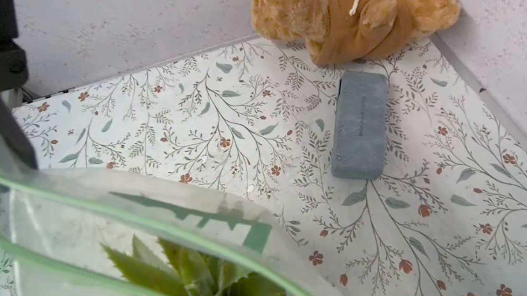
Which side should I shove the grey block located at 360,117 from, left or right, so it slides out of the frame across the closer side edge?
=> Left
With y measured downward from the top of the image, whose center has the lower y number, the plush toy located at 360,23 or the grey block located at 360,117?
=> The plush toy
